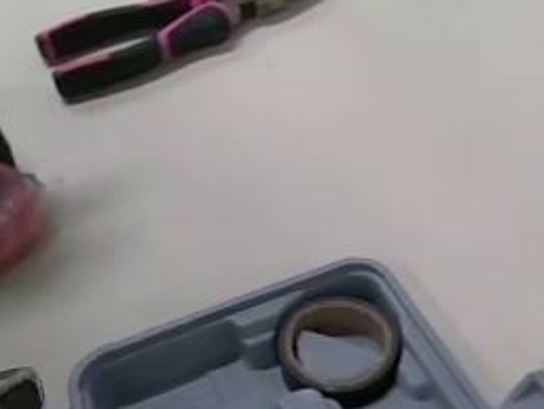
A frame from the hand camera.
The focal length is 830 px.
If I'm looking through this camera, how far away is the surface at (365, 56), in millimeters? About 439 mm.
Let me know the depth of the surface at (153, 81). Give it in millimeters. About 439 mm.
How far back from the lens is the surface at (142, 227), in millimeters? About 359 mm.
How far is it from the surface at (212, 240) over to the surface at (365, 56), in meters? About 0.146 m.
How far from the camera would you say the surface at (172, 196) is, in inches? About 14.7 in.
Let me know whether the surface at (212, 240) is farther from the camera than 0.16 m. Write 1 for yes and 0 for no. 1
